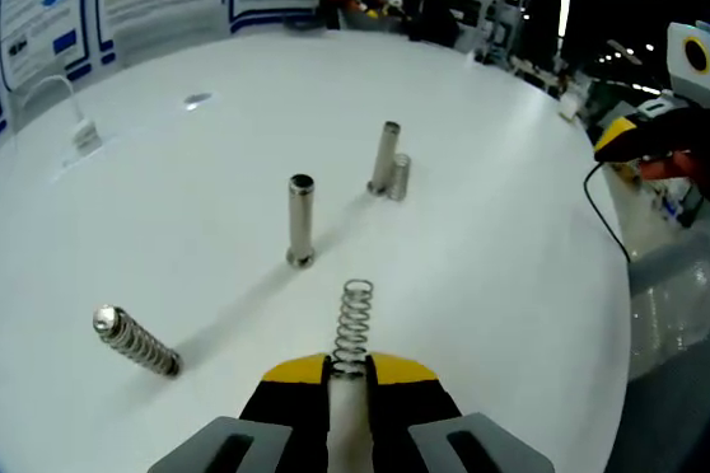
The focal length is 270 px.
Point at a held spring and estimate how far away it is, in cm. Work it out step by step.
Pixel: (353, 315)
Edge pixels: (338, 326), (368, 332)
Apparent size = sqrt((368 - 338)^2 + (332 - 326)^2) = 31 px
Physical size: about 1.6 cm
Depth = focal length * physical size / apparent size = 270 * 1.6 / 31 = 13.9 cm
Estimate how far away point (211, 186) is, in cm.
19.4
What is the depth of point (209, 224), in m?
0.168
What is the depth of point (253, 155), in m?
0.226
